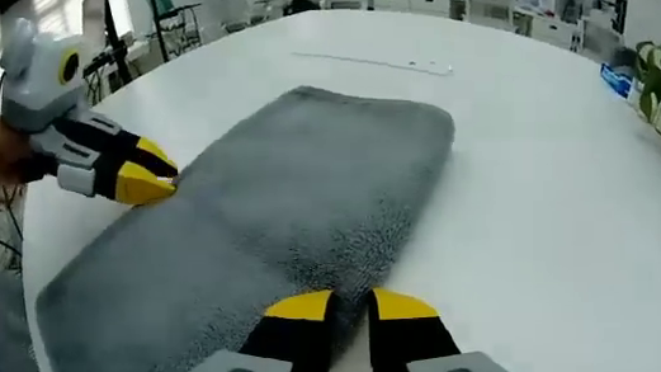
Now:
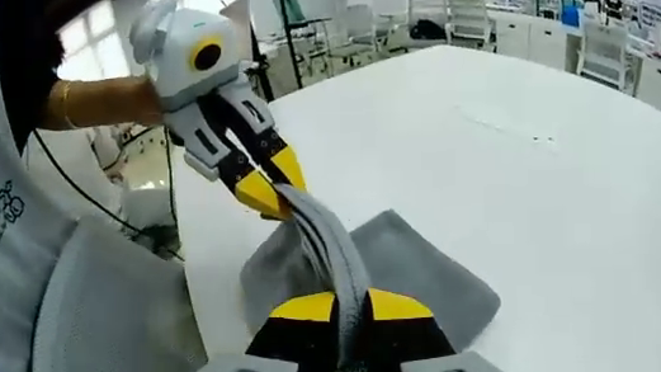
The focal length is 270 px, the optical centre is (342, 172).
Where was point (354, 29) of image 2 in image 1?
[228, 17]
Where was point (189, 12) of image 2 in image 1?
moved
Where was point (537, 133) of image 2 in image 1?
[415, 60]
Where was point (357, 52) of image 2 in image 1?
hidden
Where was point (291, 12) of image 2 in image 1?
[160, 1]
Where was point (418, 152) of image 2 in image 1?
[260, 94]
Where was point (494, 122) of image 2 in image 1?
[360, 56]
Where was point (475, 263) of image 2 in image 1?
hidden
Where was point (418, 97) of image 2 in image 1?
[272, 49]
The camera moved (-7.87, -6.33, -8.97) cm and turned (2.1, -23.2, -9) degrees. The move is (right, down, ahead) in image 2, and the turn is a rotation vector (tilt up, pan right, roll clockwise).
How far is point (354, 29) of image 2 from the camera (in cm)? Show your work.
Same point in image 1: (228, 17)
Lens distortion: too large to triangulate
Depth ≈ 337.2 cm
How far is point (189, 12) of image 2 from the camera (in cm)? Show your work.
Same point in image 1: it moved, so can't triangulate
Depth ≈ 15.4 cm
